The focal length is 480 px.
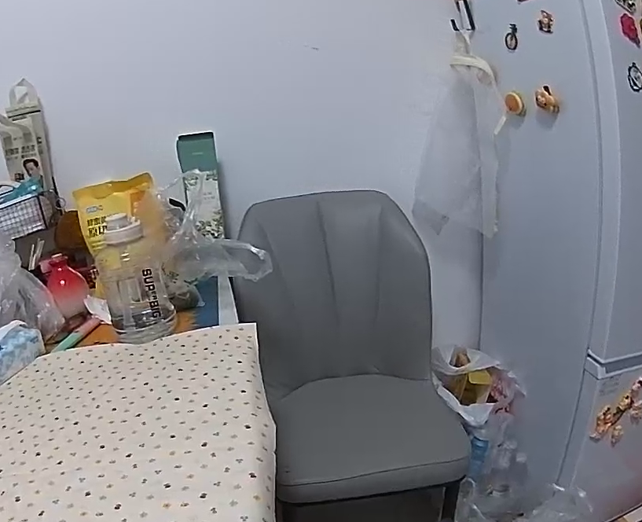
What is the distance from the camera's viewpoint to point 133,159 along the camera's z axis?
3.830 feet

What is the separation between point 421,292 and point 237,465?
0.777 m

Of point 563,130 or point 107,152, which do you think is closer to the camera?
point 563,130

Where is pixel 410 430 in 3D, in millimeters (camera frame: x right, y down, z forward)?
(201, 352, 984)

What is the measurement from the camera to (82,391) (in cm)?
63.6

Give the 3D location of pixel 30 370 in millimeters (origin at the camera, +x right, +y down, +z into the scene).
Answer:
(-508, 173, 721)

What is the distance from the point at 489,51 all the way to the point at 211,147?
75.7 centimetres

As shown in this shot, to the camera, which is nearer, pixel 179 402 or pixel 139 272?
pixel 179 402

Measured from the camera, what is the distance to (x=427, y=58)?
124.8 centimetres

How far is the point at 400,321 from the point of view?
1.184m

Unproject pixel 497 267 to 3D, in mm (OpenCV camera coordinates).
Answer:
(499, -4, 1314)

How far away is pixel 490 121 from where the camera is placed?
1.163 meters

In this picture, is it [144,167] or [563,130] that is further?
[144,167]

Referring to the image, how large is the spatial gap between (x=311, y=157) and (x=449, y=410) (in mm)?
713

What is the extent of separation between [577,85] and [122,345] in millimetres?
1041

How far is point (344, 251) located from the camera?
121.8 cm

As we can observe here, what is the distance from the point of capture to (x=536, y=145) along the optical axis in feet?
3.440

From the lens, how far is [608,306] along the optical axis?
0.891 m

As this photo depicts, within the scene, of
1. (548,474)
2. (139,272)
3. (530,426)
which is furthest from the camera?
(530,426)

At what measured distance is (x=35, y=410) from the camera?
0.594 meters

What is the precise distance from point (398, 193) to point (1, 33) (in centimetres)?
117.1

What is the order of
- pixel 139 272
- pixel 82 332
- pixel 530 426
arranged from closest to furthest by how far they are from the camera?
pixel 139 272 → pixel 82 332 → pixel 530 426

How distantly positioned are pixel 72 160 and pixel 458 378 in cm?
120.1
